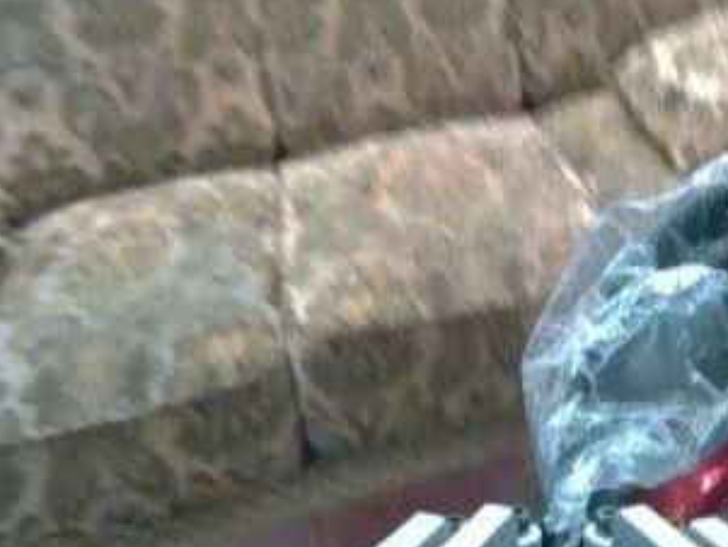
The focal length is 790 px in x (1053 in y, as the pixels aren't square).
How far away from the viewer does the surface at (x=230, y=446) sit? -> 1.20 meters
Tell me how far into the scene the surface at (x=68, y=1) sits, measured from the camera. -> 1.58 meters
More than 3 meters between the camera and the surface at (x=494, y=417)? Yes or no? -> no
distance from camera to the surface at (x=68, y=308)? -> 1.31 meters
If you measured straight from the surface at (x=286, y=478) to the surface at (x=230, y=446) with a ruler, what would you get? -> 0.09 meters
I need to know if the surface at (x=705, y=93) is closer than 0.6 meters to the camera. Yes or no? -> no
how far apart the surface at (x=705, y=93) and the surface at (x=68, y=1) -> 1.20 meters
